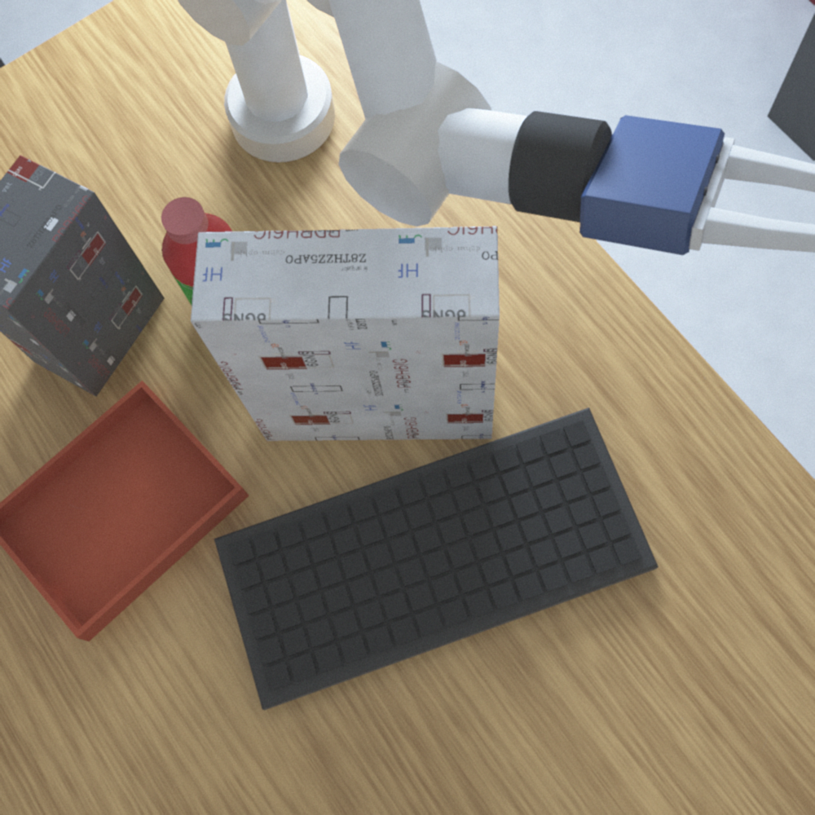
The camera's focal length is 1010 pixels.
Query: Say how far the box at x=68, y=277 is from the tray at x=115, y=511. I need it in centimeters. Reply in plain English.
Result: Straight line: 18.7 centimetres.
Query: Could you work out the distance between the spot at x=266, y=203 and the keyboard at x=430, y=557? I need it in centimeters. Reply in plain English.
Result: approx 33.9 centimetres
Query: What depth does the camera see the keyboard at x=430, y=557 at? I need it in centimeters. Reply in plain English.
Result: Estimated at 73.9 centimetres.
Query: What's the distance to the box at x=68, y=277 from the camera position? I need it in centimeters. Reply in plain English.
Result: About 70.2 centimetres from the camera.
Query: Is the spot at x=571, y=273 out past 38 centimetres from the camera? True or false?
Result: true
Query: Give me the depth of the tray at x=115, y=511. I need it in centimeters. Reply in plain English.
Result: The tray at x=115, y=511 sits about 78.0 centimetres away.
